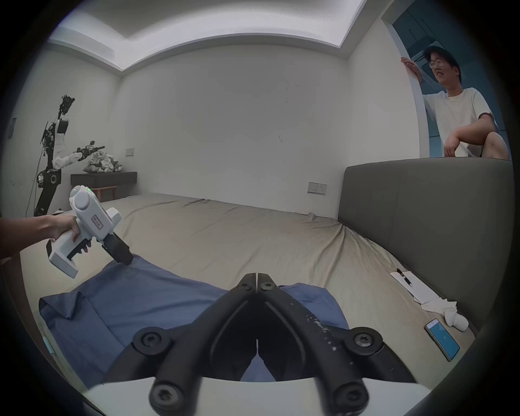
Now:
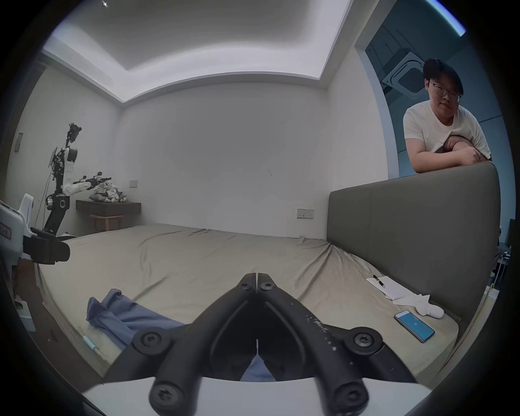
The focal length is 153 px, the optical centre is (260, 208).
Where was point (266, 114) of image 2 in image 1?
[278, 76]
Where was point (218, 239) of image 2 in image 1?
[217, 211]
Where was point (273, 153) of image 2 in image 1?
[285, 118]
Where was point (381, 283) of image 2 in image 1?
[407, 281]
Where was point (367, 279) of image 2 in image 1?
[391, 273]
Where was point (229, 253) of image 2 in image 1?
[228, 228]
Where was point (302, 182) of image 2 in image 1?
[315, 153]
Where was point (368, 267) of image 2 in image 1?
[389, 257]
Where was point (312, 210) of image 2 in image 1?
[325, 185]
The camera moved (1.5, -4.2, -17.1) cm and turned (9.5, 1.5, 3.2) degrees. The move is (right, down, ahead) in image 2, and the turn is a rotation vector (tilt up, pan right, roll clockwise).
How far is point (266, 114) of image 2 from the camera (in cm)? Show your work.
Same point in image 1: (278, 76)
Lens distortion: too large to triangulate
Depth ≈ 152.1 cm
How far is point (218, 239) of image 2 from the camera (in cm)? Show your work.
Same point in image 1: (217, 211)
Lens distortion: small
With the camera's turn undone = (217, 211) rotated by (-9.5, -1.5, -3.2) degrees = (213, 239)
Disparity in x = 213 − 218 = -5 px, too small to triangulate
Depth ≈ 123.0 cm
